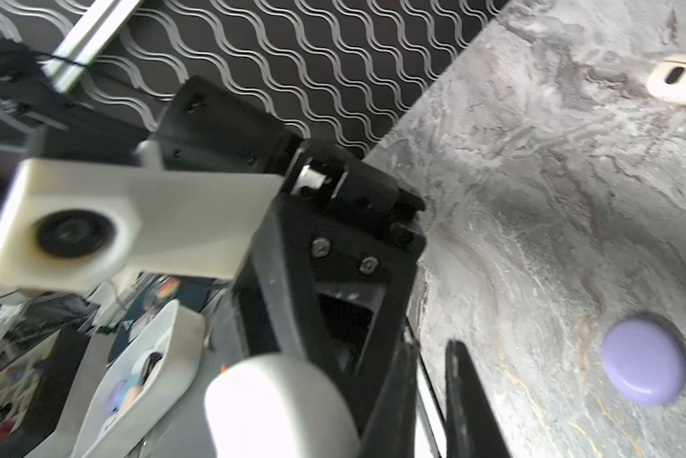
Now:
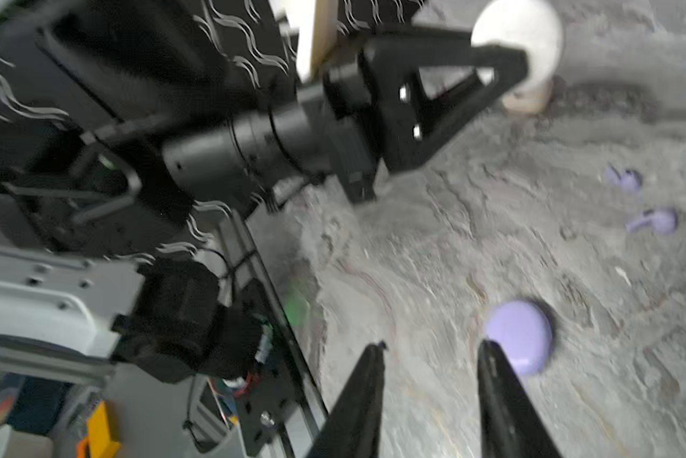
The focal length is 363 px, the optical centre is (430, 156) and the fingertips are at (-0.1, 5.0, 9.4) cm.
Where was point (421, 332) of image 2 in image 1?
[525, 321]
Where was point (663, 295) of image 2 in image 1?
out of view
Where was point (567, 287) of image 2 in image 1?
out of view
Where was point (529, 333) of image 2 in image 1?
[656, 360]
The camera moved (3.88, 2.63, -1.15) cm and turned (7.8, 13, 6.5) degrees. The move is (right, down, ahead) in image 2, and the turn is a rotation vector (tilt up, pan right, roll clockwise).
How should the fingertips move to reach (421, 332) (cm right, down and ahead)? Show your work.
Match in image 1: (525, 321)
Lens distortion: small
With the camera's turn undone = (525, 321) rotated by (-7.8, -13, -6.5) degrees = (466, 369)
Shift in x = 466 - 421 = 45 px
Pixels from centre = 466 - 430 = 36 px
Depth = (focal length * move right - pixels from centre * move ahead) / shift = (363 * 3.88 - 36 * (-1.15)) / 45 = (1408.44 - (-41.4)) / 45 = 1449.84 / 45 = 32.2 cm
Right of the camera ~ -0.8 cm
Down from the camera ~ 14.7 cm
From the fingertips = (right, down, depth) - fingertips = (-0.8, 14.7, 32.2) - (-0.1, 5.0, 9.4) = (-0.7, 9.7, 22.8) cm
Is that point where the fingertips would close? no
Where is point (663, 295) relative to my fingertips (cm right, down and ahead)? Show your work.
Match in image 1: out of view, so can't triangulate
Depth by eye ~ 24.3 cm
Right of the camera ~ 15.7 cm
Down from the camera ~ 8.8 cm
From the fingertips = (right, down, depth) - fingertips = (15.7, 8.8, 24.3) - (-0.1, 5.0, 9.4) = (15.8, 3.8, 14.9) cm
Is that point where the fingertips would close? no
